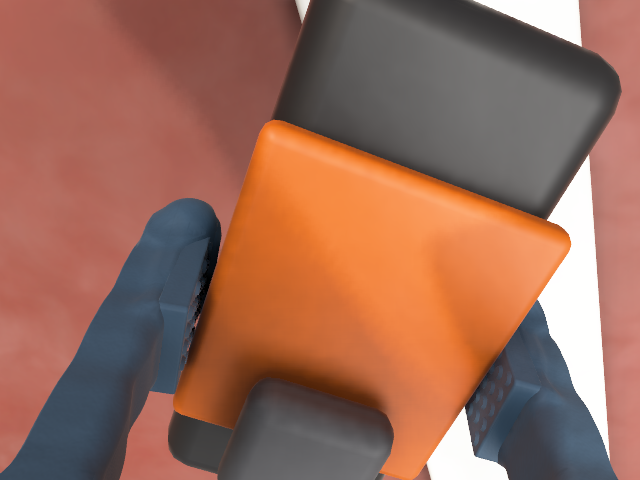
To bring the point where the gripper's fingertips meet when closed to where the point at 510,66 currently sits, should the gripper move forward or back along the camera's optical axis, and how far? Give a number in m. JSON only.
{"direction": "back", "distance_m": 0.045}

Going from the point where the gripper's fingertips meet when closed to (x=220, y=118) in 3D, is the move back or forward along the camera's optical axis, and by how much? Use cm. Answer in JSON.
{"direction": "forward", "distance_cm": 11.7}

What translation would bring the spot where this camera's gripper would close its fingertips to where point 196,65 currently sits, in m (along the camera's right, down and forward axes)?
(-0.062, -0.092, 0.107)

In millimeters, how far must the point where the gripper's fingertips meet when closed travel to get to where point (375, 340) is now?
30

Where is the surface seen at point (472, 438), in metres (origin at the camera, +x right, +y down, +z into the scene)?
(0.032, 0.042, 0.111)

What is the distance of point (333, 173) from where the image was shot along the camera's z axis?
0.299 ft

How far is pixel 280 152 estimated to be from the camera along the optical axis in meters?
0.090

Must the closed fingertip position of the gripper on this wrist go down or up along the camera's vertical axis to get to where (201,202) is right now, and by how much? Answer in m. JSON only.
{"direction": "up", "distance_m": 0.021}

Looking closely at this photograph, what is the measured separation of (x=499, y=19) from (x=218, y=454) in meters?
0.117

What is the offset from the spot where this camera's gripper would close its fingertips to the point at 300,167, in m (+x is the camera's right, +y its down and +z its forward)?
(-0.009, -0.025, -0.044)

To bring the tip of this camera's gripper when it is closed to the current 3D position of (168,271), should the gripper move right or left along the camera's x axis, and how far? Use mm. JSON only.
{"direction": "left", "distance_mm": 35}

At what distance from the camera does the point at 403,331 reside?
0.106 m

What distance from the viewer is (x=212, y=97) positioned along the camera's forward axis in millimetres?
248

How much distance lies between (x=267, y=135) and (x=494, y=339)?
60 mm

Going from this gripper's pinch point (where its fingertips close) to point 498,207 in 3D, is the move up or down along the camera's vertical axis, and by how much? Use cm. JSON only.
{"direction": "up", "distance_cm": 1.8}

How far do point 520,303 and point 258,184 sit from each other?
0.055 metres

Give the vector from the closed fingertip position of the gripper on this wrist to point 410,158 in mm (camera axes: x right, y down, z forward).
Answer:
(11, -28, -37)

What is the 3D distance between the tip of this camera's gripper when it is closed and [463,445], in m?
0.232

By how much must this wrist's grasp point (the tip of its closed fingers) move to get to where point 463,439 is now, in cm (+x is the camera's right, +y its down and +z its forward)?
(8.1, 10.8, 18.4)

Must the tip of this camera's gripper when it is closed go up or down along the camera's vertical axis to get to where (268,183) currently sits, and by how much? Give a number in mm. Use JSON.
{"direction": "up", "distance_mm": 22}
